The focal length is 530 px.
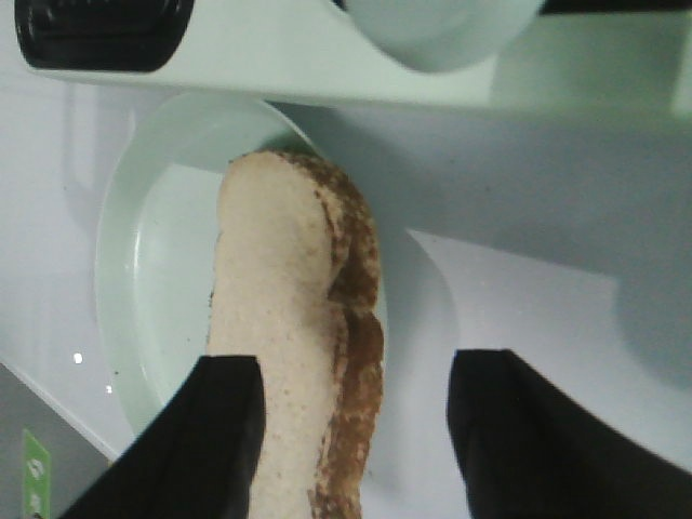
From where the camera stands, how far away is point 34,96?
0.382 metres

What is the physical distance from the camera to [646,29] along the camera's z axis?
0.096 m

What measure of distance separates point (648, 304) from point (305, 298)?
0.322 feet

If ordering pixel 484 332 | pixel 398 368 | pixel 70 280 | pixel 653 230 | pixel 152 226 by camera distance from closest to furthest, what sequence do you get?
pixel 653 230 → pixel 484 332 → pixel 398 368 → pixel 152 226 → pixel 70 280

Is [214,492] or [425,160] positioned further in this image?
[425,160]

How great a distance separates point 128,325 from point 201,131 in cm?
11.8

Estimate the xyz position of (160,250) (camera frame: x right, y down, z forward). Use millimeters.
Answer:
(-98, 2, 288)

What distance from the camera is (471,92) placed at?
118mm

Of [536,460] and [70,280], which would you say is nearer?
[536,460]

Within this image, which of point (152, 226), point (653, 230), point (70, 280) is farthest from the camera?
point (70, 280)

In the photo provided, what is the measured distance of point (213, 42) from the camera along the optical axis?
16.9cm

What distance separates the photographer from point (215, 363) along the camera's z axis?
0.106 m

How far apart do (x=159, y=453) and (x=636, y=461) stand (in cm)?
6.8

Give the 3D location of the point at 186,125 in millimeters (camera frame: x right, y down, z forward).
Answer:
(-73, -57, 250)

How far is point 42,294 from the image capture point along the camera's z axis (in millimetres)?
393

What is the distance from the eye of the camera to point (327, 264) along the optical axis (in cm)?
15.7

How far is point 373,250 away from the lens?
0.520 ft

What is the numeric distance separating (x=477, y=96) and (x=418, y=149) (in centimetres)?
7.5

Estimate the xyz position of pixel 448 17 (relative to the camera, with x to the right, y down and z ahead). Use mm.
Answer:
(15, -33, 76)

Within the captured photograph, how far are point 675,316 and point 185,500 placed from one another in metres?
0.135

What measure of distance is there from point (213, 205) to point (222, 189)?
1.83 inches

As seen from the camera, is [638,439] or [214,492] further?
[638,439]

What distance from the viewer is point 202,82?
176 mm
